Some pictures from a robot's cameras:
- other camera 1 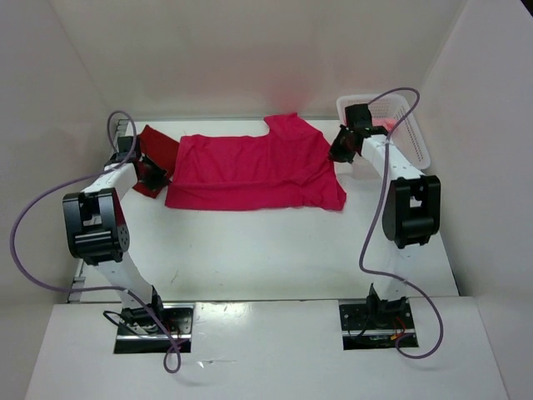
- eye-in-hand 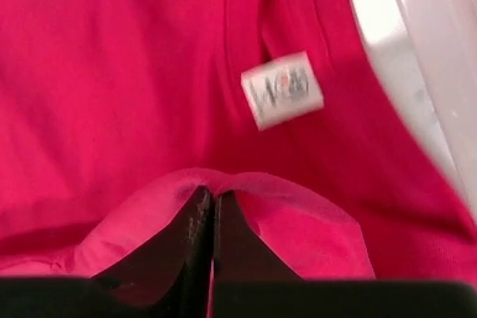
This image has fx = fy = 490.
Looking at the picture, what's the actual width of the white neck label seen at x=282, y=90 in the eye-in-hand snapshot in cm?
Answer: 3.6 centimetres
